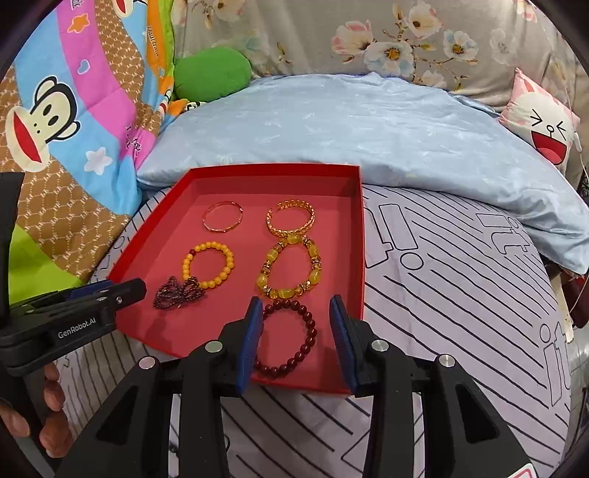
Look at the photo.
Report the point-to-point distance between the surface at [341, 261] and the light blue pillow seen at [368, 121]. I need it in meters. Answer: 0.339m.
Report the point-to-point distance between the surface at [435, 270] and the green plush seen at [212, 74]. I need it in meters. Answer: 0.970m.
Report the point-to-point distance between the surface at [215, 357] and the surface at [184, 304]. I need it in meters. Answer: 0.159m.
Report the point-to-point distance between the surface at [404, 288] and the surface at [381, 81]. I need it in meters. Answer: 0.898m.
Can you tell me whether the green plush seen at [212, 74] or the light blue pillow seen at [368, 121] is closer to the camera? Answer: The light blue pillow.
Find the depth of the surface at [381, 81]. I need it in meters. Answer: 0.694m.
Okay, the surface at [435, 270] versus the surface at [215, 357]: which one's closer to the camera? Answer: The surface at [215, 357].
